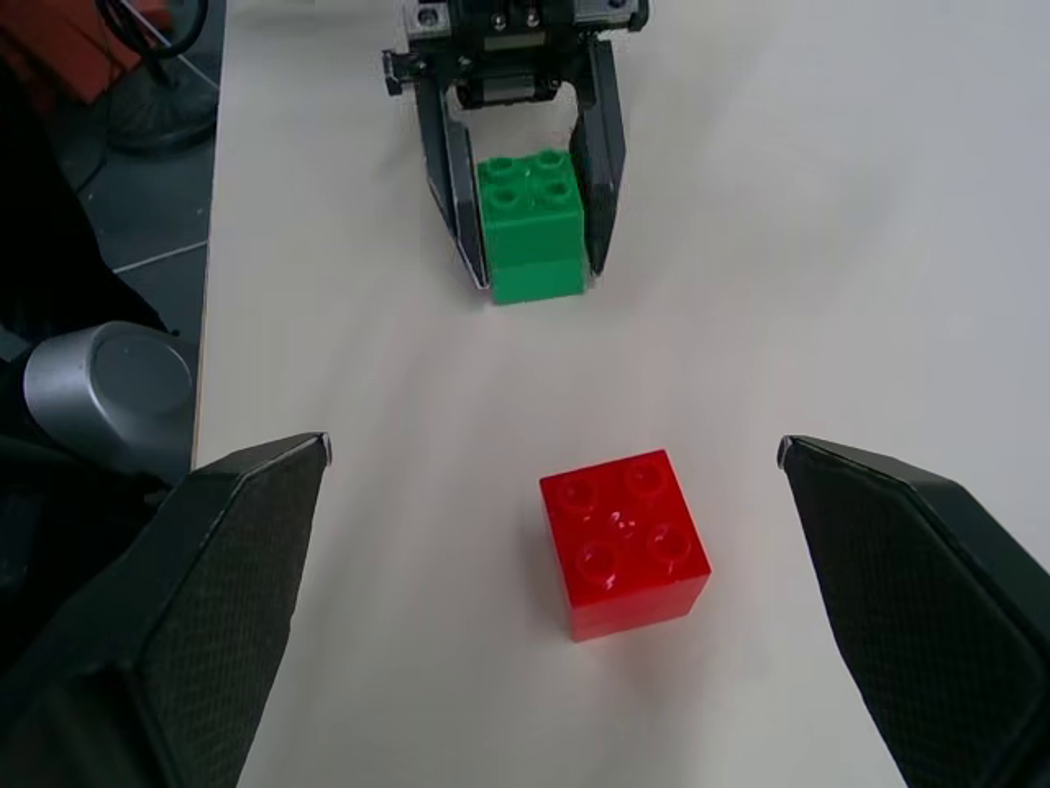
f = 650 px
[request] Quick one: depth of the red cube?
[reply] around 12.9 cm
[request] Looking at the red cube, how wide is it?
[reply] around 2.8 cm
